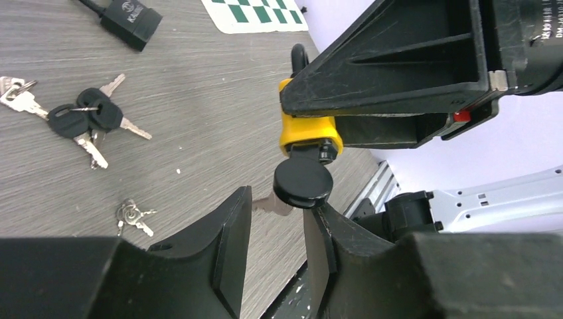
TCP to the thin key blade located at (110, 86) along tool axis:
16.4 centimeters
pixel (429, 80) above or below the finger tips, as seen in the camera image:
above
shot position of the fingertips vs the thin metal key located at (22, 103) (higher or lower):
lower
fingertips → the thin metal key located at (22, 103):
23.5 centimeters
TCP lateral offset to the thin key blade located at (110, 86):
17.2 centimeters to the left
